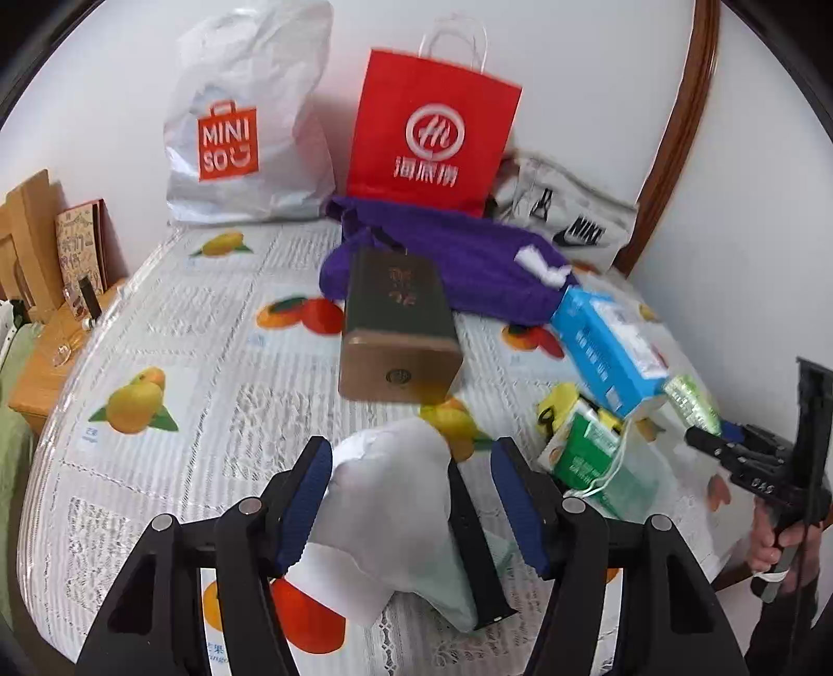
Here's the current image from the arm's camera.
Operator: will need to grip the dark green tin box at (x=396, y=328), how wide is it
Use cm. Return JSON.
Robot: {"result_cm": 7.6}
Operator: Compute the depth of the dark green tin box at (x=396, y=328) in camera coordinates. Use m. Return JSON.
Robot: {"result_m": 0.206}
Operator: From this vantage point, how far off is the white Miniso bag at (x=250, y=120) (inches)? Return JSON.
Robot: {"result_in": 9.9}
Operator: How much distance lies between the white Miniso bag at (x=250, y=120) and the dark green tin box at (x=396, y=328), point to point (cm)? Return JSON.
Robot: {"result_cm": 31.1}
